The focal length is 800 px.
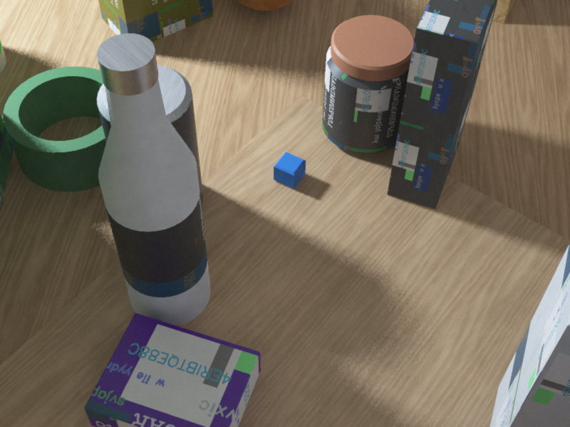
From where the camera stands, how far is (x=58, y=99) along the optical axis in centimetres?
69.1

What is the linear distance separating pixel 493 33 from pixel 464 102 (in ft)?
0.840

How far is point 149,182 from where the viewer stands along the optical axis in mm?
461

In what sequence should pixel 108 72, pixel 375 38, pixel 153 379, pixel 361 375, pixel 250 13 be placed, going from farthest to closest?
1. pixel 250 13
2. pixel 375 38
3. pixel 361 375
4. pixel 153 379
5. pixel 108 72

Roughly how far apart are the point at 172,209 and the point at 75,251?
0.175 metres

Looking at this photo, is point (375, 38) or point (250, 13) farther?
point (250, 13)

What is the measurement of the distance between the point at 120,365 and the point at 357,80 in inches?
10.99

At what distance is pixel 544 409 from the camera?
0.414 m

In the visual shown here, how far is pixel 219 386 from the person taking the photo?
519mm

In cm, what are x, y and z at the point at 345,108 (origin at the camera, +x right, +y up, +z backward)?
(4.9, 8.5, -64.5)

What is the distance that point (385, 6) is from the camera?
2.683 feet

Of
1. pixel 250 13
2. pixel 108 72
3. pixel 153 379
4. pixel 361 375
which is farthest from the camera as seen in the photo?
pixel 250 13

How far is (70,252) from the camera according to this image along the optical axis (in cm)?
62.1

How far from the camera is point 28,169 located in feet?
2.140

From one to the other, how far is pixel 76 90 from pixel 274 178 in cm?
19.0

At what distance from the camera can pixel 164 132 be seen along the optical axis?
454 millimetres

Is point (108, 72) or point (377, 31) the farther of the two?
point (377, 31)

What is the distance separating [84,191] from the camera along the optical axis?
2.163 ft

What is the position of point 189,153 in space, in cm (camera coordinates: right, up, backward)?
(-5.8, 3.6, -48.3)

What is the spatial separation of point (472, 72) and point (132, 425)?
32.6 cm

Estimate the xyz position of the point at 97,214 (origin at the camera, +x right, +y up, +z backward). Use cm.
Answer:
(-15.2, -0.1, -64.5)

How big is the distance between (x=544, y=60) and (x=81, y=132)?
1.446 feet
